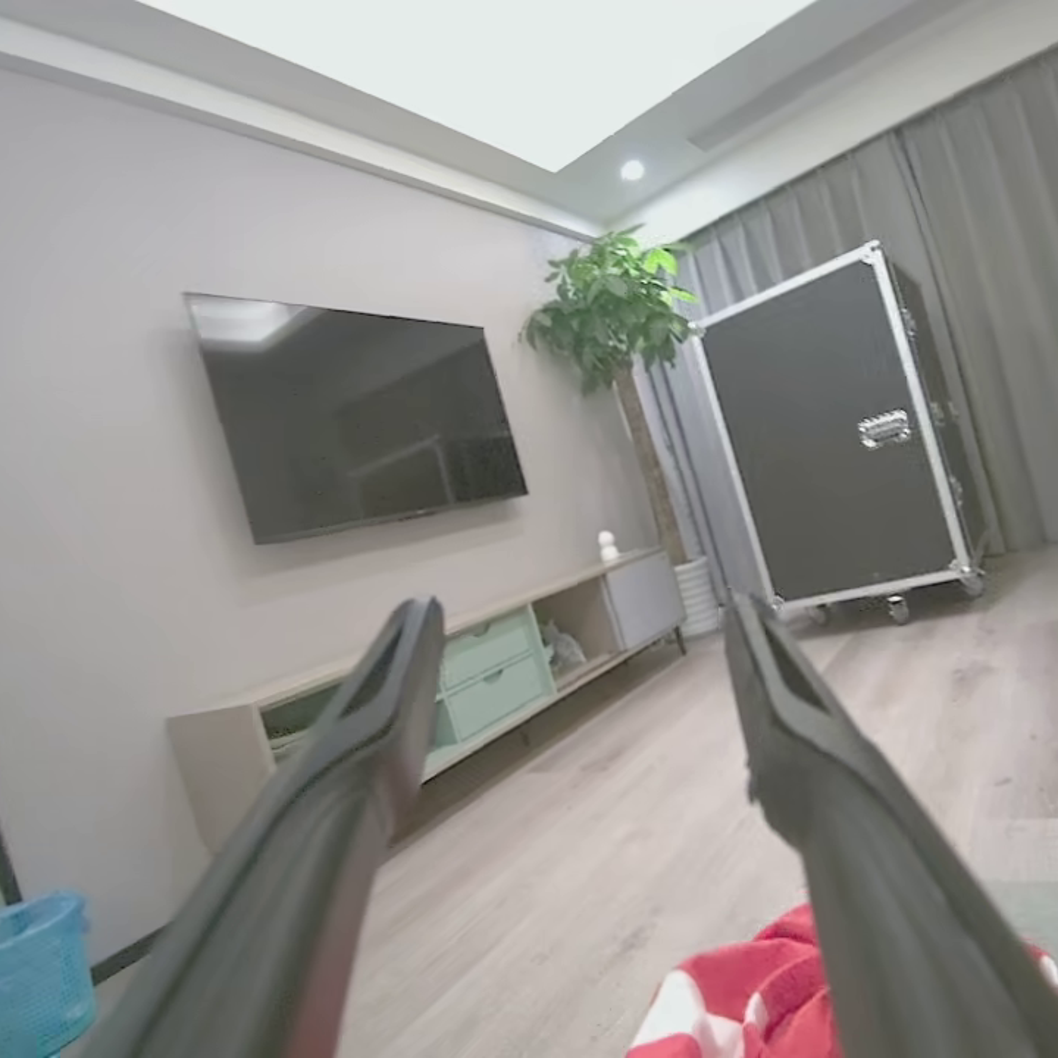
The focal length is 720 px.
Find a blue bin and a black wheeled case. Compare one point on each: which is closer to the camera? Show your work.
Blue bin: at (15, 976), depth ≈ 126.6 cm
Black wheeled case: at (833, 435), depth ≈ 259.0 cm
Comparison: 126.6 < 259.0
Answer: blue bin
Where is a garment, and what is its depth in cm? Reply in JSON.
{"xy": [731, 998], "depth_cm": 32.4}
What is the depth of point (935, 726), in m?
1.645
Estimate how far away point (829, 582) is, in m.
2.699
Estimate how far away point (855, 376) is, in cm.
250.8
